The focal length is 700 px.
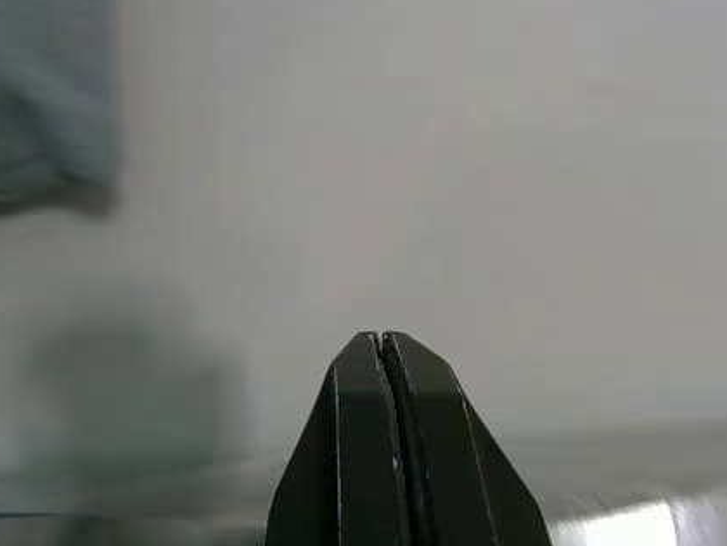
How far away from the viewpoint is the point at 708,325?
301 millimetres

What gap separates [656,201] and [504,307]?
0.082 m

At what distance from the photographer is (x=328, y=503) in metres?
0.073

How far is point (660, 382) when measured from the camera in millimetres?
298

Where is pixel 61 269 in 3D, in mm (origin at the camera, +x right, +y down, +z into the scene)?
(-143, -1, 329)

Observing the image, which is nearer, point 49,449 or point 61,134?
point 61,134

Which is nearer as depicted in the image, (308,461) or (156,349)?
(308,461)

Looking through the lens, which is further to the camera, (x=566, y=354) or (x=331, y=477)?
(x=566, y=354)

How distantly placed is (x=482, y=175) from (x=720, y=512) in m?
0.563

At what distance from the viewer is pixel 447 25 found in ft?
1.148

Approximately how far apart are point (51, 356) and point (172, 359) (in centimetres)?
5.9

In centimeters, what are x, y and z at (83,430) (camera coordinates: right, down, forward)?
(-12.7, 7.2, 31.7)

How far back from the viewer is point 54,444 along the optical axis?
0.319 m

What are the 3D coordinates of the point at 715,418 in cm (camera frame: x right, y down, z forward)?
(14.9, 6.2, 30.8)

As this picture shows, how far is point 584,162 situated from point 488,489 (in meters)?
0.274

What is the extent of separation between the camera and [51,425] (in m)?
0.320

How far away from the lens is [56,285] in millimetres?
328

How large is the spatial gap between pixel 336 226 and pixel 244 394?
0.086 meters

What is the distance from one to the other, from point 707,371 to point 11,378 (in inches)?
12.11

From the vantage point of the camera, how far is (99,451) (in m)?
0.316

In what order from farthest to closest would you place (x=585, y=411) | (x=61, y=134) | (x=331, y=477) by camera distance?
(x=585, y=411) → (x=61, y=134) → (x=331, y=477)

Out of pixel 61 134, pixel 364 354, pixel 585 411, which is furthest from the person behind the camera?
pixel 585 411

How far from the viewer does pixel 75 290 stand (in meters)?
0.326
